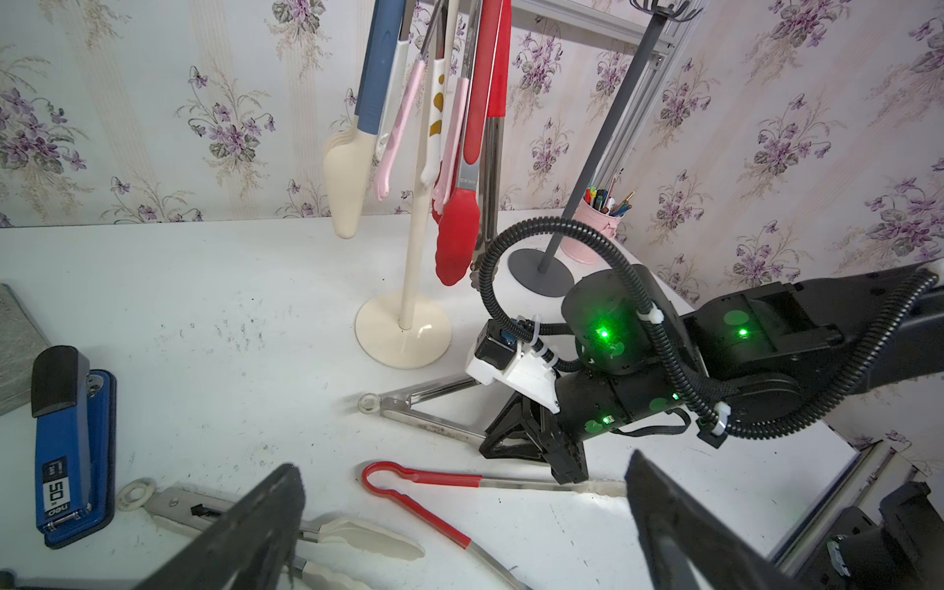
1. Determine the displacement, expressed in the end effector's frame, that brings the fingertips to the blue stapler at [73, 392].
Left: 34.1 centimeters / down: 11.5 centimeters / forward: 15.7 centimeters.
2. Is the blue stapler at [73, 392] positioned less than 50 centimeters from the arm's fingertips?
Yes.
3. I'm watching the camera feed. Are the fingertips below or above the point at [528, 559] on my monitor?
Above.
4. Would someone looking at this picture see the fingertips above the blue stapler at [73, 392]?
No.
